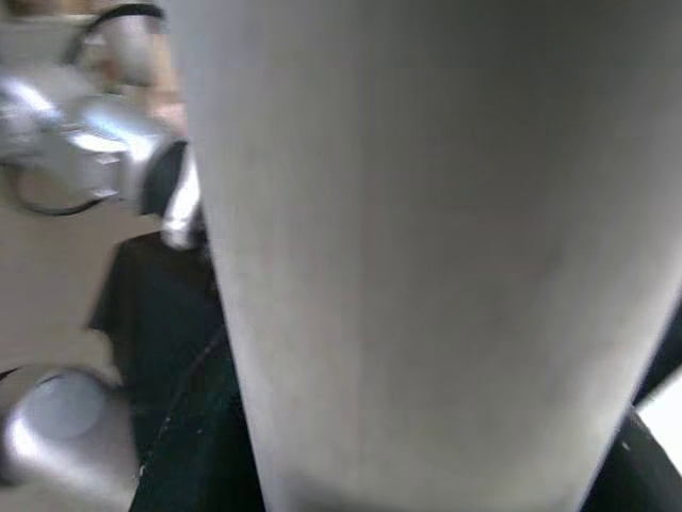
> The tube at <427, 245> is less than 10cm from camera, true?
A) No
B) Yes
B) Yes
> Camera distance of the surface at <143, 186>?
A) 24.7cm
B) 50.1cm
A) 24.7cm
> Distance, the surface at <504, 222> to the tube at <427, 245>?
0.8cm
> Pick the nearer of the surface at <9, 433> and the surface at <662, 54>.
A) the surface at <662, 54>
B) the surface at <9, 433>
A) the surface at <662, 54>
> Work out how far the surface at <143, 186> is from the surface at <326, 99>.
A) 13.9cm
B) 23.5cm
B) 23.5cm
